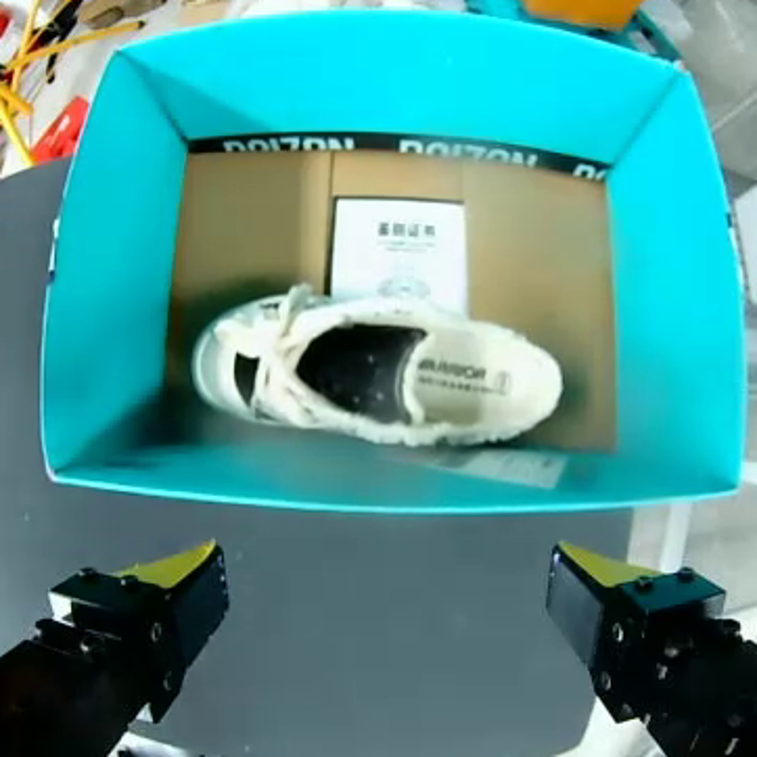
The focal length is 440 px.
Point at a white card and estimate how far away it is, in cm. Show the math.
Position in the image: (396, 245)
Edge pixels: (334, 251), (466, 257)
Span in pixels = sqrt((466 - 334)**2 + (257 - 251)**2) = 132 px
True span ~ 10.7 cm
Distance from the camera = focal length * true span / span in pixels = 440 * 10.7 / 132 = 35.7 cm
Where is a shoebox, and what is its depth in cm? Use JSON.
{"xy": [210, 178], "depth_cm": 33.8}
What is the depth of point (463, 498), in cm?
20.1
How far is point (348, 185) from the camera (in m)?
0.343
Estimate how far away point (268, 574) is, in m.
0.349
